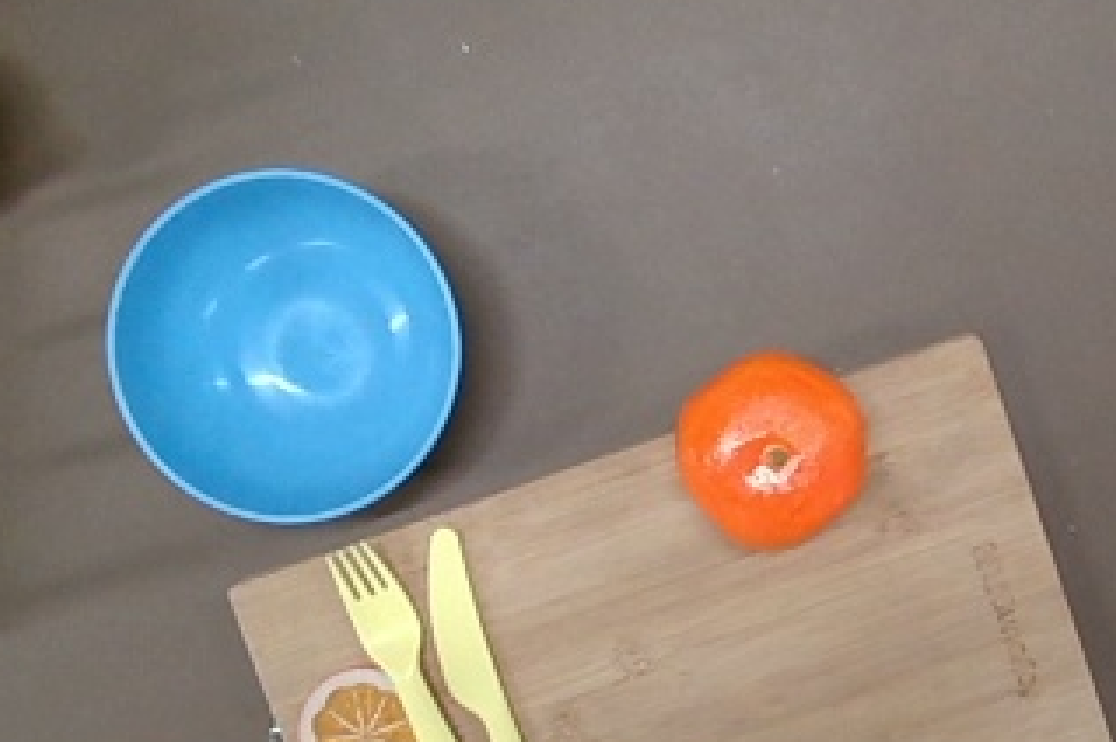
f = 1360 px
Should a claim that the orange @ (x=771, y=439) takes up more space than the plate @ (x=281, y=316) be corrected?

yes

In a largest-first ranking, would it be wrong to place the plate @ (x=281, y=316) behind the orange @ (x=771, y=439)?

yes

